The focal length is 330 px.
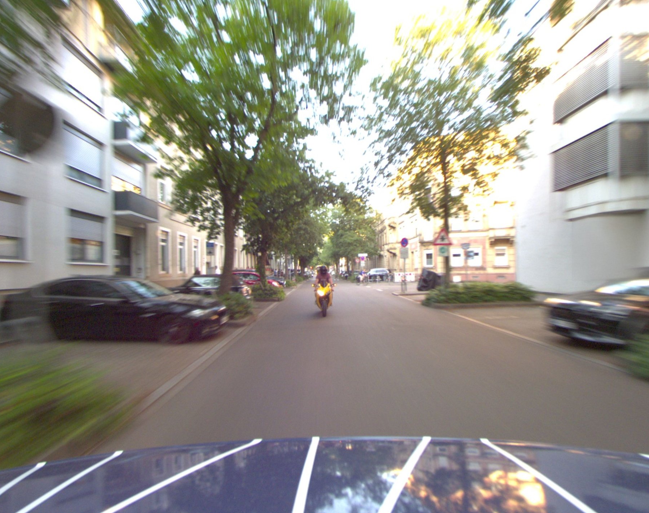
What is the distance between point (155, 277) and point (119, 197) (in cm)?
474

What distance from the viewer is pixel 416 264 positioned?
38145 millimetres

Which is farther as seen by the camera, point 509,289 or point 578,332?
point 509,289

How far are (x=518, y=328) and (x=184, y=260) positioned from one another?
1917 cm

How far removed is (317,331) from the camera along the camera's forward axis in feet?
28.7

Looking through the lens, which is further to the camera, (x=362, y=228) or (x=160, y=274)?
(x=362, y=228)

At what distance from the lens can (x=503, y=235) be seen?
32134mm

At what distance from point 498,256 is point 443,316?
972 inches

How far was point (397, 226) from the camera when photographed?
151 feet

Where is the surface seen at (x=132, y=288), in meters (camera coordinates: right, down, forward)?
(-4.38, 0.75, 7.35)

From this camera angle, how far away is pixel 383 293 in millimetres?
21283

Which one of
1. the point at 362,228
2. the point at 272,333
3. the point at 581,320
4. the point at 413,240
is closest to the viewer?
the point at 581,320

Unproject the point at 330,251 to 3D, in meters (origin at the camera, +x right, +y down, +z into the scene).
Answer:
(1.56, -1.10, 80.13)

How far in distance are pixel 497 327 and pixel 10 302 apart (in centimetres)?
1019

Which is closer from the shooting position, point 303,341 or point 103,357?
point 103,357

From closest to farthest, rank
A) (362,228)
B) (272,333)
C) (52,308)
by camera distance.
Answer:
1. (52,308)
2. (272,333)
3. (362,228)

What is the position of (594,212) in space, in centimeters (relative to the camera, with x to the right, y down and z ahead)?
(967, -154, 1212)

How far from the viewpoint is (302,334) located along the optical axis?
8.41 m

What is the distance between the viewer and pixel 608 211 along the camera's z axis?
11642 millimetres

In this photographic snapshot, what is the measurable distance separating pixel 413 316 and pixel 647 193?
8.73 m

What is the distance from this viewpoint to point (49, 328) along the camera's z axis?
6487mm

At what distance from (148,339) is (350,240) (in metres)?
38.1

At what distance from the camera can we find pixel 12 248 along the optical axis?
2.85m
